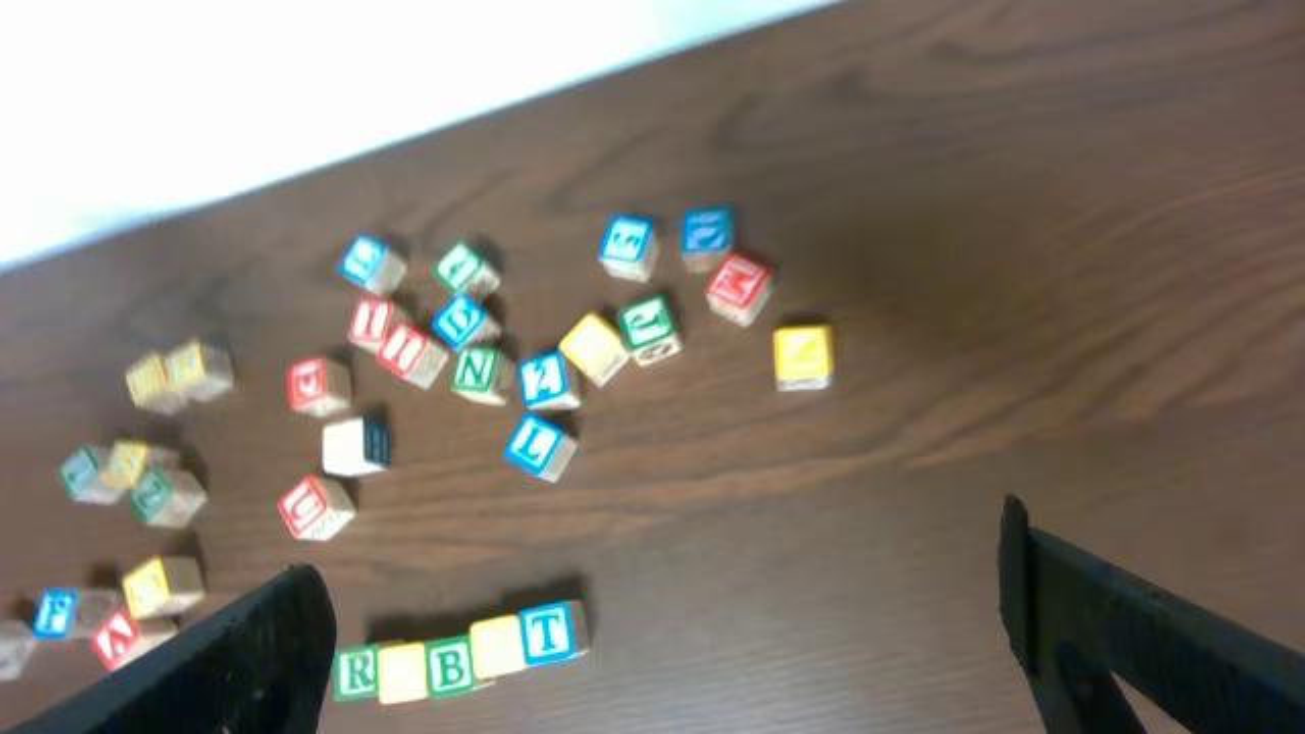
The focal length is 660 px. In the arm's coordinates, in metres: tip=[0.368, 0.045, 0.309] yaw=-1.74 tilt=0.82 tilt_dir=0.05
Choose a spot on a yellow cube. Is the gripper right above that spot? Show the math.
Yellow cube: at (804, 343)
Going straight down, the gripper lands at: (766, 617)
Gap right in the picture: about 0.032 m
Gap up in the picture: about 0.153 m
Picture right, in the arm's axes = (cos(yaw), sin(yaw)) = (cos(-1.74), sin(-1.74)) = (-0.168, -0.986)
Picture up, in the arm's axes = (-sin(yaw), cos(yaw)) = (0.986, -0.168)
Move = gap right * picture right + gap up * picture up = 0.032 * (-0.168, -0.986) + 0.153 * (0.986, -0.168) = (0.145, -0.057) m
New position = tip + move = (0.368, 0.045) + (0.145, -0.057) = (0.513, -0.012) m
Length of the move = sqrt(0.145^2 + (-0.057)^2) = 0.156 m
Lined up (within 0.02 m)? 0.156 >= 0.02, so no
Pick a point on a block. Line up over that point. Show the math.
Block: at (592, 347)
Going straight down, the gripper lands at: (766, 617)
Gap right in the picture: about -0.099 m
Gap up in the picture: about 0.160 m
Picture right, in the arm's axes = (cos(yaw), sin(yaw)) = (cos(-1.74), sin(-1.74)) = (-0.168, -0.986)
Picture up, in the arm's axes = (-sin(yaw), cos(yaw)) = (0.986, -0.168)
Move = gap right * picture right + gap up * picture up = -0.099 * (-0.168, -0.986) + 0.160 * (0.986, -0.168) = (0.174, 0.071) m
New position = tip + move = (0.368, 0.045) + (0.174, 0.071) = (0.542, 0.116) m
Length of the move = sqrt(0.174^2 + 0.071^2) = 0.188 m
Lined up before moving (within 0.02 m)? 0.188 >= 0.02, so no
